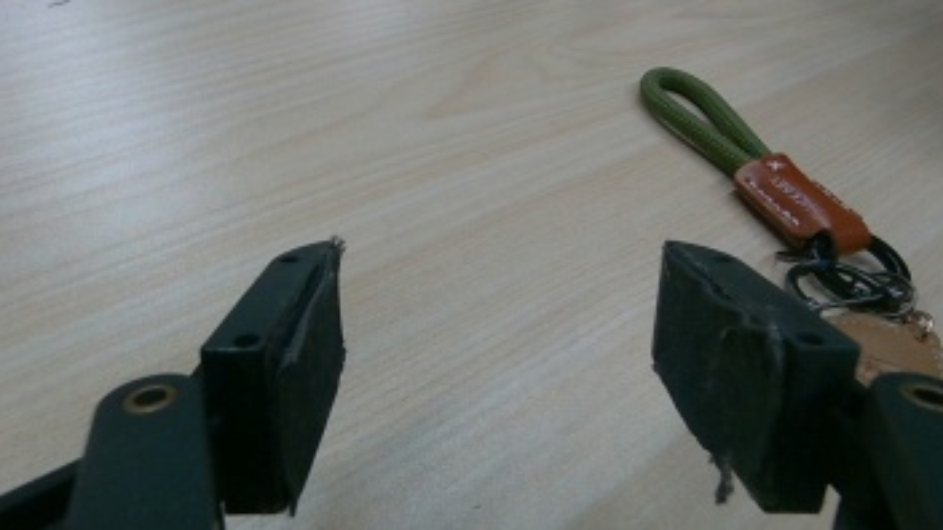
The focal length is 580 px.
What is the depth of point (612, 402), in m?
0.14
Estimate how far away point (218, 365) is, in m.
0.07
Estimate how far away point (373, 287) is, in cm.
15.5
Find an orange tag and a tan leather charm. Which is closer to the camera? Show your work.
Orange tag: pixel (788, 199), depth ≈ 17.8 cm
Tan leather charm: pixel (901, 349), depth ≈ 14.6 cm
Depths: 14.6 < 17.8
Closer: tan leather charm
